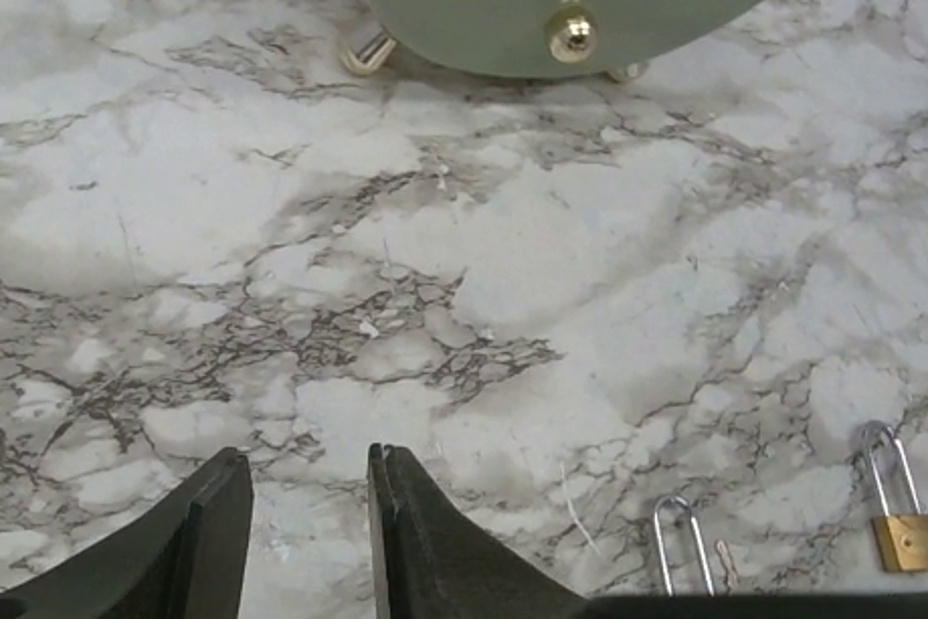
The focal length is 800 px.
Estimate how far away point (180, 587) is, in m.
0.089
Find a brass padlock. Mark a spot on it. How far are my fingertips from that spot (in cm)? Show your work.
Where the fingertips would meet: pixel (308, 463), depth ≈ 14.9 cm
Brass padlock: pixel (908, 535), depth ≈ 36.6 cm
Forward = object depth - fingertip depth = 36.6 - 14.9 = 21.7 cm
Right of the fingertips ≈ 26.9 cm
Down from the fingertips ≈ 6.1 cm
Straight-line distance = √(forward² + right² + down²) = √(21.7² + 26.9² + 6.1²) = 35.1 cm
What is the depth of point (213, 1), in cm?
36.8
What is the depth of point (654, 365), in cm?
37.1
